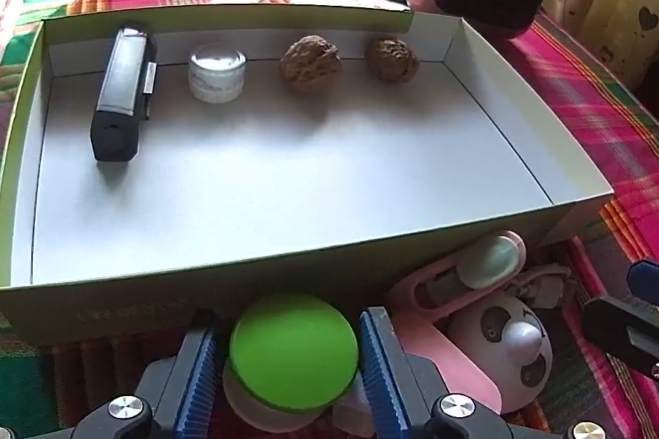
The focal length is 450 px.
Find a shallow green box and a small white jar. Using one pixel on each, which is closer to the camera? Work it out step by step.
Shallow green box: at (115, 306), depth ≈ 11.4 cm
Small white jar: at (216, 71), depth ≈ 19.3 cm
Comparison: 11.4 < 19.3
Closer to the camera: shallow green box
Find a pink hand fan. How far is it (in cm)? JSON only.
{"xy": [464, 280], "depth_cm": 13.4}
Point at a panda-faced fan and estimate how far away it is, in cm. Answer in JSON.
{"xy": [508, 353], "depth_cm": 12.7}
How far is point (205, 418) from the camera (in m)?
0.09
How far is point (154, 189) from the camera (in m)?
0.17
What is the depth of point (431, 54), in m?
0.26
